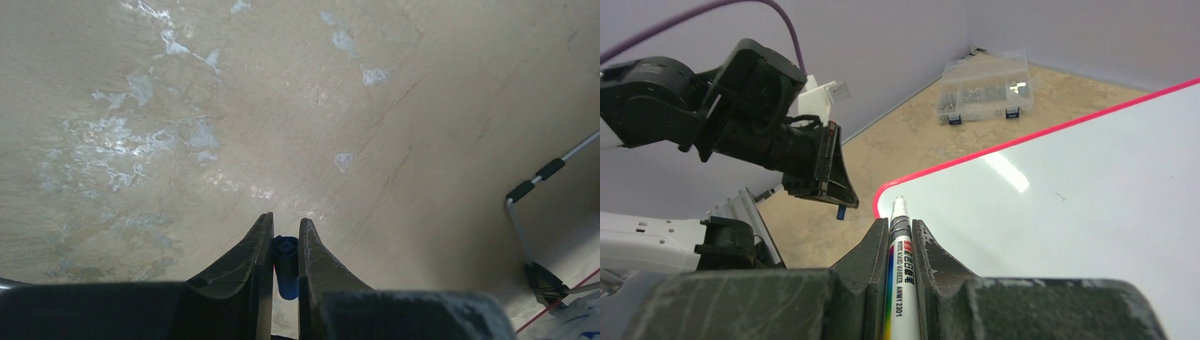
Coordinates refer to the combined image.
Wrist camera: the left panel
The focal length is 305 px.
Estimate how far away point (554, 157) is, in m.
0.308
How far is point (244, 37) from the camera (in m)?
0.199
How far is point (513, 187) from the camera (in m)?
0.307
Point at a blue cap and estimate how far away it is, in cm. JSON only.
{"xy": [286, 262], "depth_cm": 11.5}
